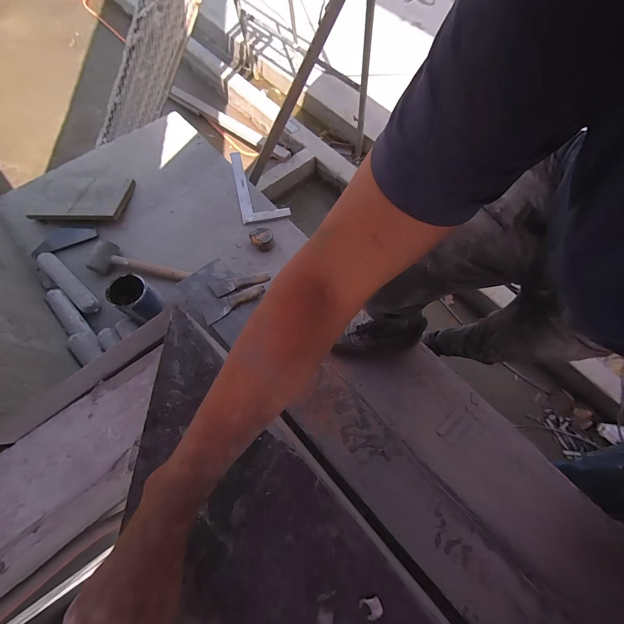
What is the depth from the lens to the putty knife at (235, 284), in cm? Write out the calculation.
Edge pixels: (208, 285), (270, 279)
Actual size parallel to the image plane ≈ 17.9 cm
Size in the image = √((270 − 208)² + (285 − 279)²) = 62 px
Focal length ≈ 290 px
Distance from the camera = focal length × actual size / size in the image = 290 × 17.9 / 62 = 83.7 cm
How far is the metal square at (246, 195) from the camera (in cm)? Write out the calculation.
Edge pixels: (237, 152), (252, 224)
Actual size parallel to the image plane ≈ 27.5 cm
Size in the image = √((252 − 237)² + (224 − 152)²) = 74 px
Distance from the camera = focal length × actual size / size in the image = 290 × 27.5 / 74 = 107.8 cm
